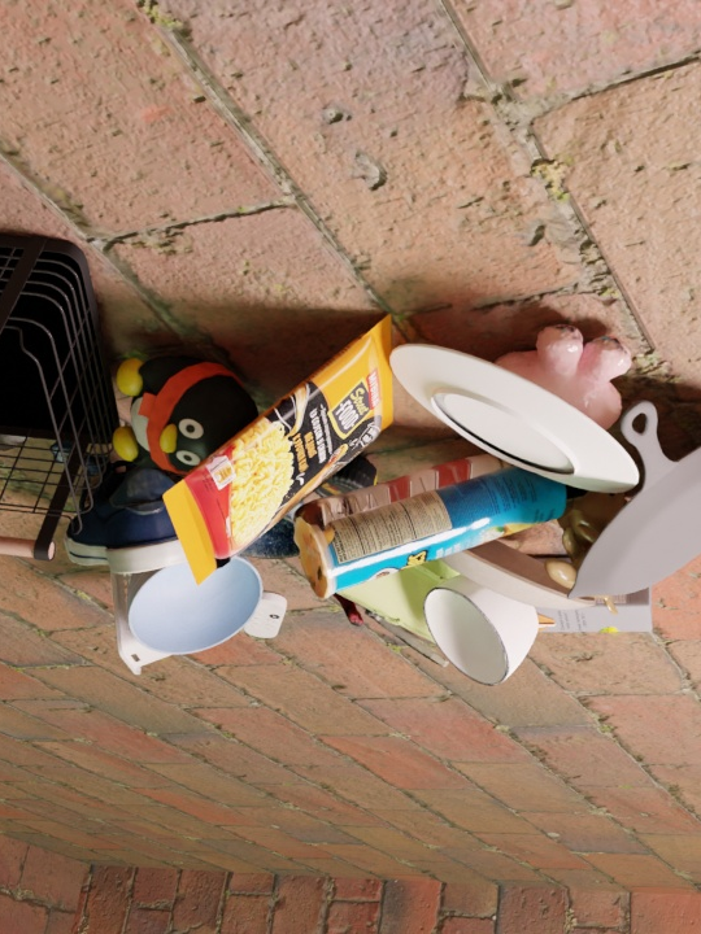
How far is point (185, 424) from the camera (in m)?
0.91
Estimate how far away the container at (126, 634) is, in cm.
137.5
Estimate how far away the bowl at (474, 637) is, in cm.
118.9
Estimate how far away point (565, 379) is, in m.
0.87
